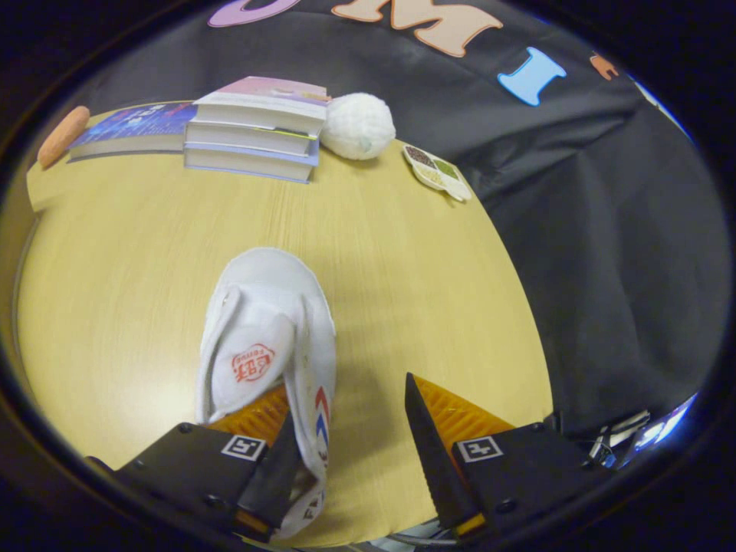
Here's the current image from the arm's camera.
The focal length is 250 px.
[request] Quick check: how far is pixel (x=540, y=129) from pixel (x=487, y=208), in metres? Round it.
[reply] 0.40
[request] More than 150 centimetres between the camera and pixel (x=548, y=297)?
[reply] nope
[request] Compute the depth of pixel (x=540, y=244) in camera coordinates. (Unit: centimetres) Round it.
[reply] 70
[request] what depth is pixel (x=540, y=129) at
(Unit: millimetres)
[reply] 506
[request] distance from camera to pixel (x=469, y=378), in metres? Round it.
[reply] 0.24
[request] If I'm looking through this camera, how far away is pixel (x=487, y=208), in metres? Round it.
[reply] 0.80
